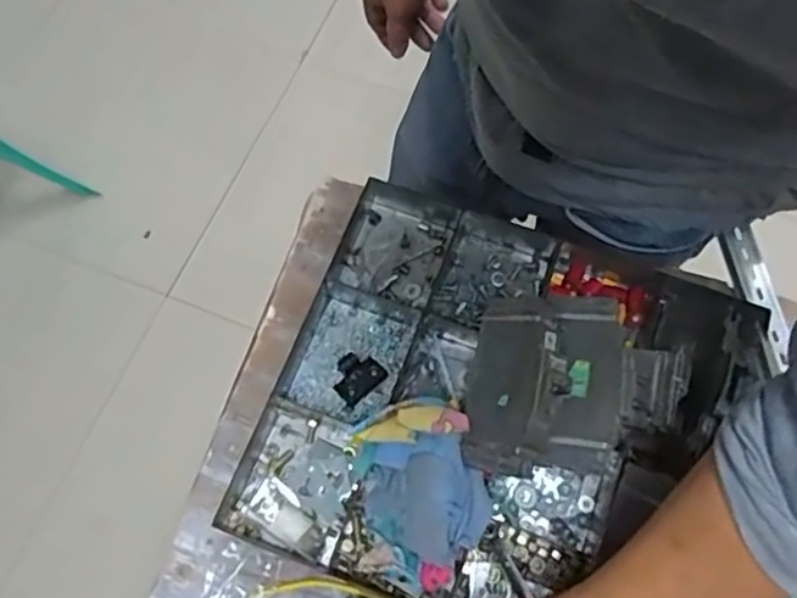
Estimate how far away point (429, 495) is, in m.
0.47
